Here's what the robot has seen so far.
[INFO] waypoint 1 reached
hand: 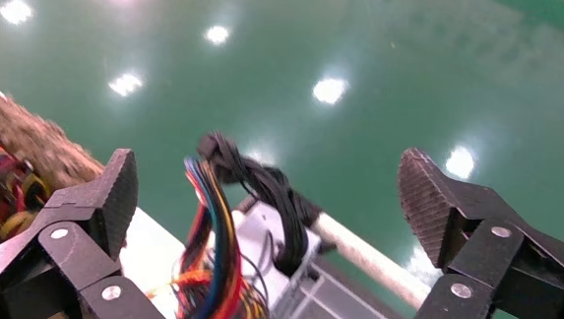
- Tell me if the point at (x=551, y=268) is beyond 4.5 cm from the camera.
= Yes
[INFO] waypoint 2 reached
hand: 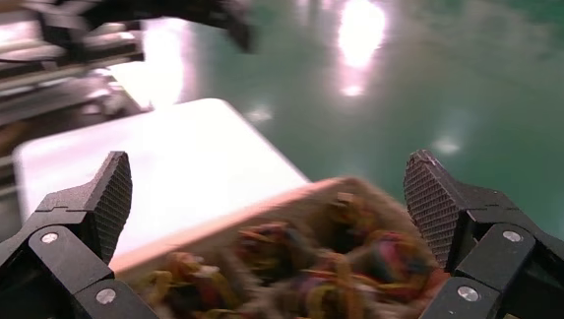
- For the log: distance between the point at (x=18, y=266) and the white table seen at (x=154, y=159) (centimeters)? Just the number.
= 88.9
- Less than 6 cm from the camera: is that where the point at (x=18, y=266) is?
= No
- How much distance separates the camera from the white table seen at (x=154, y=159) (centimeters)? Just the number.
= 95.1
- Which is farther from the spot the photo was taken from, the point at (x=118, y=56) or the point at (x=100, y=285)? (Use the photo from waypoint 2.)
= point at (x=118, y=56)
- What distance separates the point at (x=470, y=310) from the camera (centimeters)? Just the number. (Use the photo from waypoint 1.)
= 8.1
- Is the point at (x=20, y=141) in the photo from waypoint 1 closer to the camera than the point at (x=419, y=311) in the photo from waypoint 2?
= Yes
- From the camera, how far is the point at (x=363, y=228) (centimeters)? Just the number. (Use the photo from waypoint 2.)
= 51.5
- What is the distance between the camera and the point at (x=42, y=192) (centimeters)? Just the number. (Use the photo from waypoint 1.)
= 33.8
